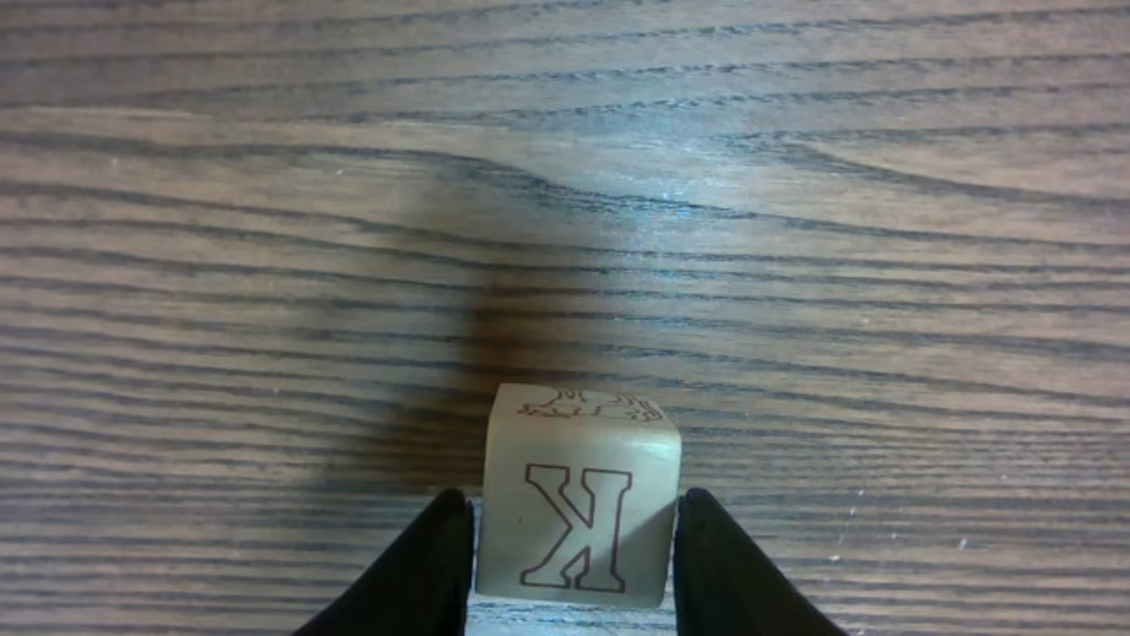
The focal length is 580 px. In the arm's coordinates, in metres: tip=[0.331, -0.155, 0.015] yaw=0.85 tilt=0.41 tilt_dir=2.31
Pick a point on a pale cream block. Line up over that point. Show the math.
Pale cream block: at (583, 444)
Going straight down, the gripper lands at: (560, 522)
Gap right in the image: about 0.003 m
Gap up in the image: about 0.015 m
Image right, in the arm's axes = (cos(yaw), sin(yaw)) = (cos(0.85), sin(0.85)) = (0.660, 0.751)
Image up, in the arm's axes = (-sin(yaw), cos(yaw)) = (-0.751, 0.660)
Move = gap right * image right + gap up * image up = 0.003 * (0.660, 0.751) + 0.015 * (-0.751, 0.660) = (-0.009, 0.012) m
Goal = tip + move = (0.331, -0.155) + (-0.009, 0.012) = (0.322, -0.143) m
Distance to move = sqrt((-0.009)^2 + 0.012^2) = 0.015 m
Lined up before moving (within 0.02 m)? 0.015 < 0.02, so yes
